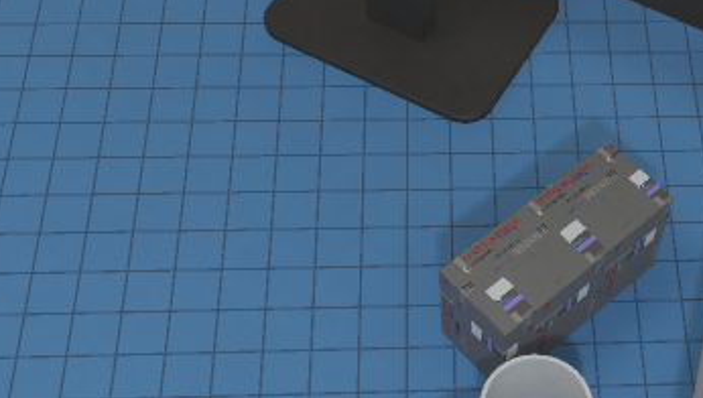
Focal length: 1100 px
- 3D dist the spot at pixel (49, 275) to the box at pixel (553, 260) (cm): 38.7
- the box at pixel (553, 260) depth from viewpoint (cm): 73.5
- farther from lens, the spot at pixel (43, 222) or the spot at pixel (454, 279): spot at pixel (43, 222)
